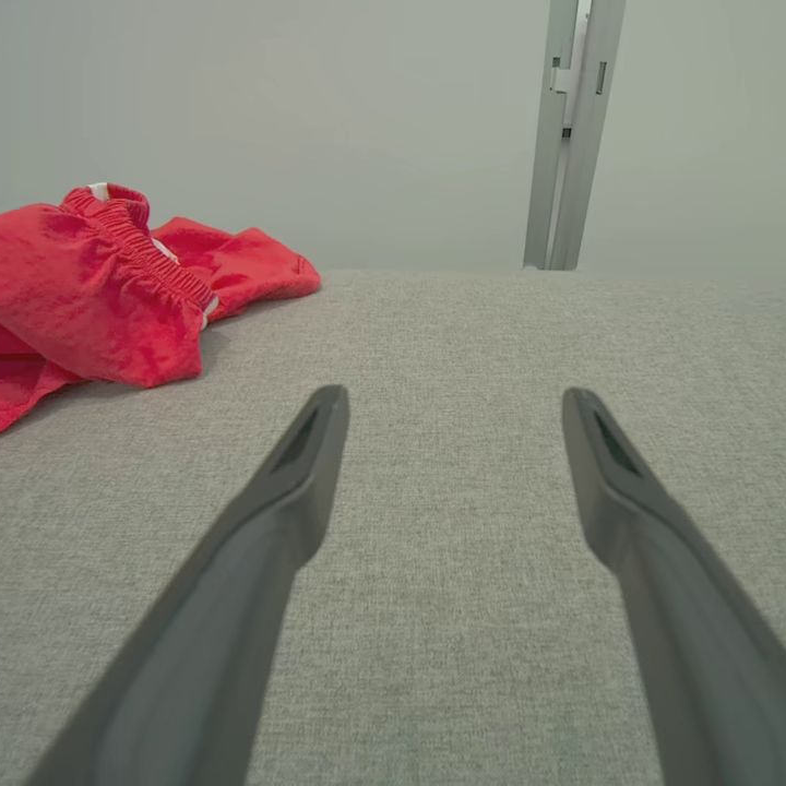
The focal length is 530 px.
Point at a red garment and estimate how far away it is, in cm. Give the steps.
Pixel: (19, 304)
Edges: (14, 210), (66, 383)
Size in the image = sqrt((66 - 14)^2 + (383 - 210)^2) = 181 px
Physical size ≈ 8.7 cm
Depth = focal length * physical size / size in the image = 530 * 8.7 / 181 = 25.5 cm
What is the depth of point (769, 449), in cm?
25.1
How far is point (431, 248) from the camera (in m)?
0.740
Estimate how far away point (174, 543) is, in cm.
20.7
